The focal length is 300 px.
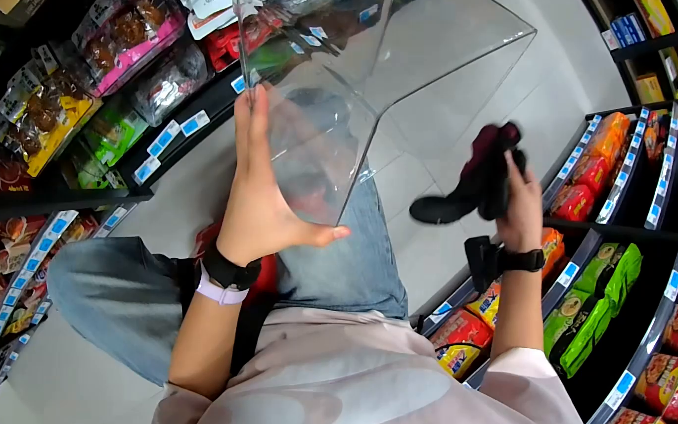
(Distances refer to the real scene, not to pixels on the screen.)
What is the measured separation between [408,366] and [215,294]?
189mm

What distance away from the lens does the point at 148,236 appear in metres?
0.82

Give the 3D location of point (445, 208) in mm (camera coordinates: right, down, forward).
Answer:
(145, -4, 395)

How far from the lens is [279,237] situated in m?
0.26

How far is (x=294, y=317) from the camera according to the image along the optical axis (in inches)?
14.49

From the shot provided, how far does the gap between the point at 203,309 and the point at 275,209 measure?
12.8 cm

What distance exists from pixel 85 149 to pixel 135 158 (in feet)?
0.52

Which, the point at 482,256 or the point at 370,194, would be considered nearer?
the point at 482,256

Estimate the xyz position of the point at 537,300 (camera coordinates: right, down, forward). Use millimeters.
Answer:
(248, 111, 309)

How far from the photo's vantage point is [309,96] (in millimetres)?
436

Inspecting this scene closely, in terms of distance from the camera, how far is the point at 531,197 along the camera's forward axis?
1.005 feet

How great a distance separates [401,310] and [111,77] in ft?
1.96

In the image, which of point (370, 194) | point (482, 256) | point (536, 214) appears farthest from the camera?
point (370, 194)

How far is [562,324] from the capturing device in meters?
0.57

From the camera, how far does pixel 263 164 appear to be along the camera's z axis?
0.25 metres

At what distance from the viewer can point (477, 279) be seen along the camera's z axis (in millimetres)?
349

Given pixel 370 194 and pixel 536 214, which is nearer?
pixel 536 214

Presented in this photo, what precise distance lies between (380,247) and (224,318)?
0.787 feet

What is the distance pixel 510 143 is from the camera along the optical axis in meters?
0.32

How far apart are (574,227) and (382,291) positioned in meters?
0.87

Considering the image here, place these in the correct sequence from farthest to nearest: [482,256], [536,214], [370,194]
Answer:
[370,194], [482,256], [536,214]

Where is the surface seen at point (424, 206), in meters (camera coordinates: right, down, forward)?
(0.118, -0.007, 0.405)
